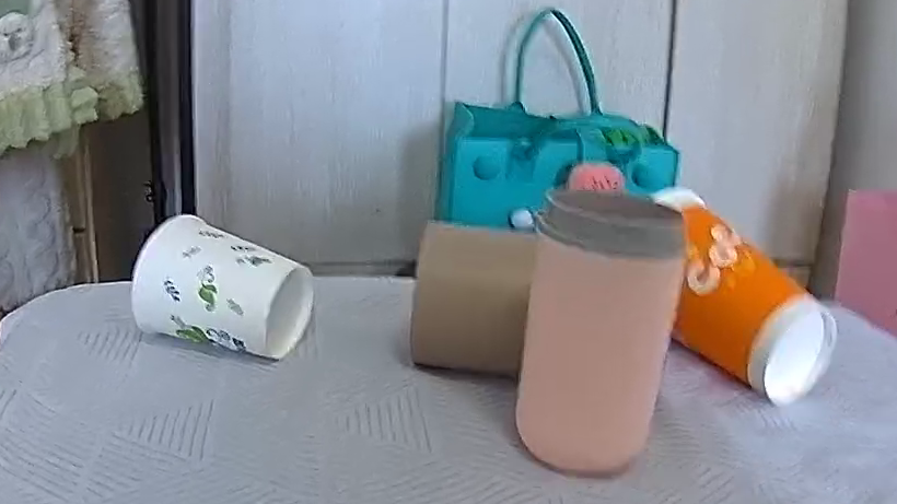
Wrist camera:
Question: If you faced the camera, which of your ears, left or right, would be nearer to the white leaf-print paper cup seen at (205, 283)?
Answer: right

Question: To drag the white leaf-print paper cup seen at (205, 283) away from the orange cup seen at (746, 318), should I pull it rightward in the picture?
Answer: no

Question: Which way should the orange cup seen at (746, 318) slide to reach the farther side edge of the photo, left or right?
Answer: left

